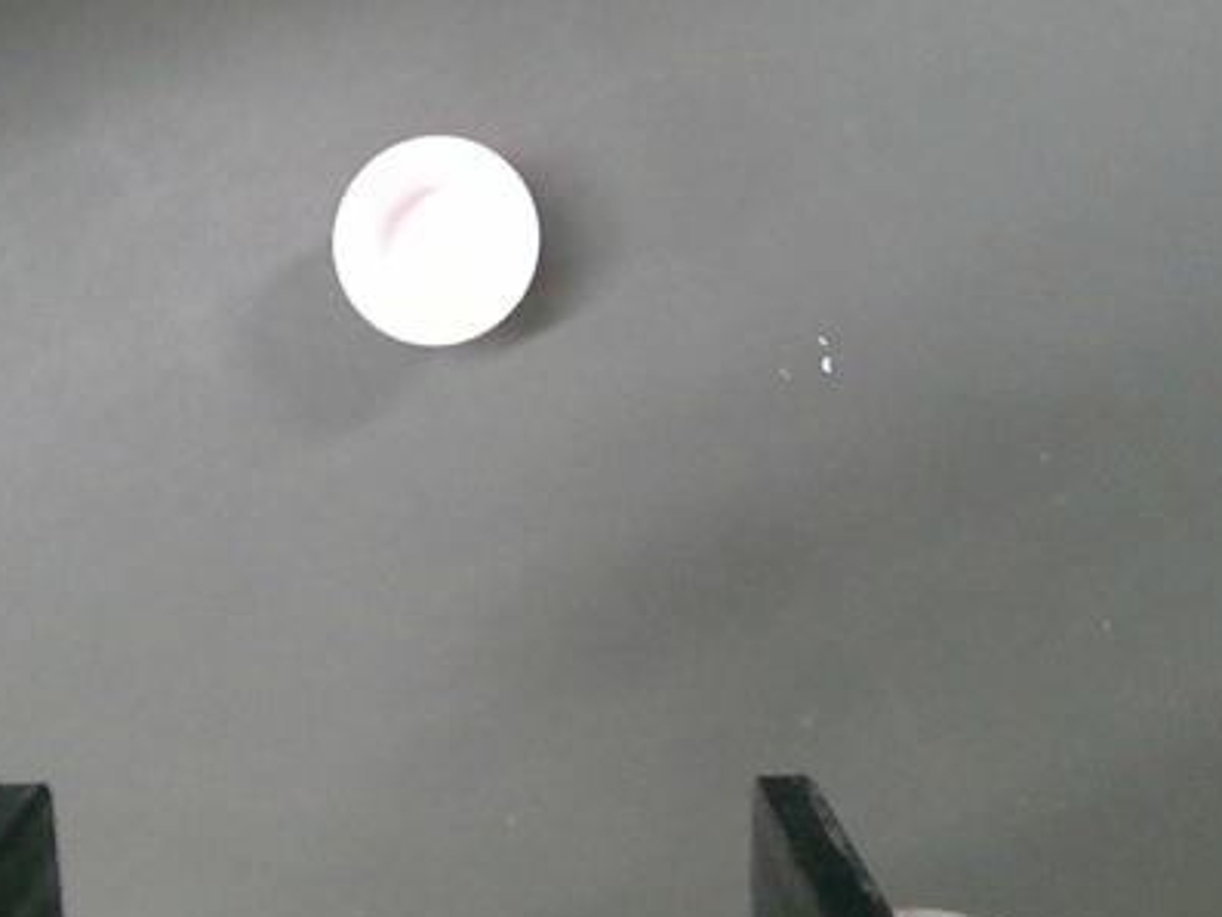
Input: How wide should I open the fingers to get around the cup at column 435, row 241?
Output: about 78 millimetres
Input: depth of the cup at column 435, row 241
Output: about 464 millimetres
